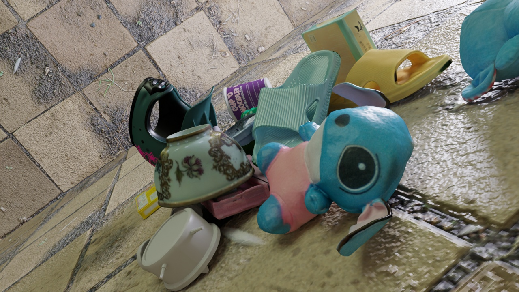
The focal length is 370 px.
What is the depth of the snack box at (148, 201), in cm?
93.3
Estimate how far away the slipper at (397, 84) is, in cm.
63.4
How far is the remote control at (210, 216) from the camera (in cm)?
63.3
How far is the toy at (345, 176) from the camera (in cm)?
41.1
